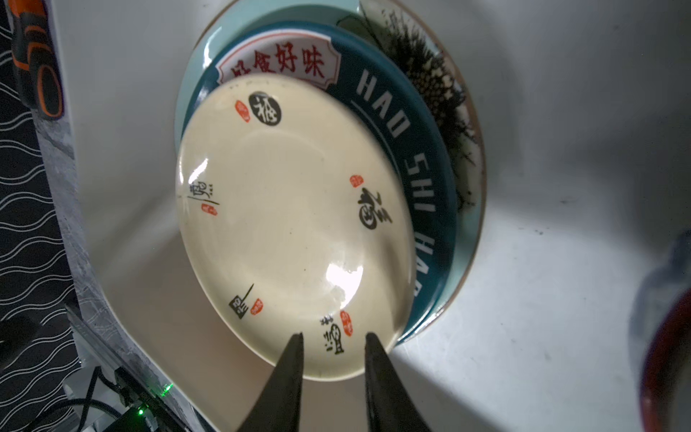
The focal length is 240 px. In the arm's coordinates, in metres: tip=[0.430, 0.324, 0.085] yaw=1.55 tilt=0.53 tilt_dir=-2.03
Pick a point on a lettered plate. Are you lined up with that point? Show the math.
Lettered plate: pixel (315, 53)
Going straight down, the gripper lands at: (358, 305)
Offset right in the picture ≈ -0.025 m
Offset up in the picture ≈ 0.108 m
Picture right, in the arm's axes = (cos(yaw), sin(yaw)) = (cos(1.55), sin(1.55)) = (0.021, 1.000)
Picture up, in the arm's axes = (-sin(yaw), cos(yaw)) = (-1.000, 0.021)
Move = offset right × picture right + offset up × picture up = -0.025 × (0.021, 1.000) + 0.108 × (-1.000, 0.021) = (-0.109, -0.023) m
Goal = tip + move = (0.430, 0.324) + (-0.109, -0.023) = (0.321, 0.301) m
Distance to move = √((-0.109)² + (-0.023)²) = 0.111 m
Lined up (within 0.02 m)? 0.111 ≥ 0.02, so no
